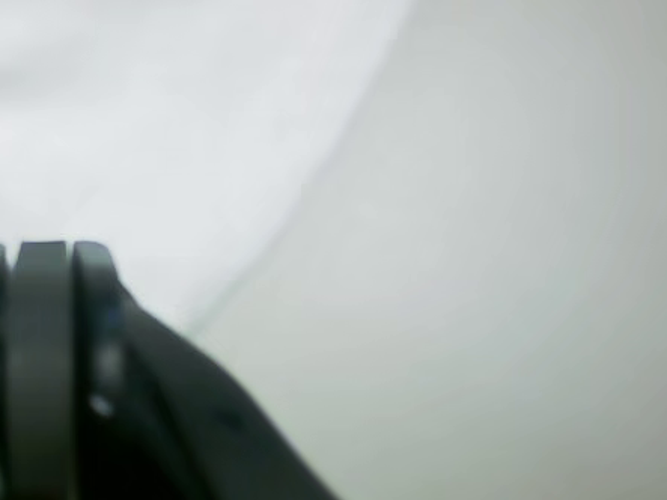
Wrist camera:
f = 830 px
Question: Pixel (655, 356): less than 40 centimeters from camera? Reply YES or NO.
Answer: YES

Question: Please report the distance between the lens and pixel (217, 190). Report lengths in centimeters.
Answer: 14.1 centimeters

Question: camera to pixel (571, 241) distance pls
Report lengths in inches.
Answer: 7.0 inches

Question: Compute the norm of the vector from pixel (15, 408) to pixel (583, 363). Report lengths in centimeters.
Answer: 12.3 centimeters

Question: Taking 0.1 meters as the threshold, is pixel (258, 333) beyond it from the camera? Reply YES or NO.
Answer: YES

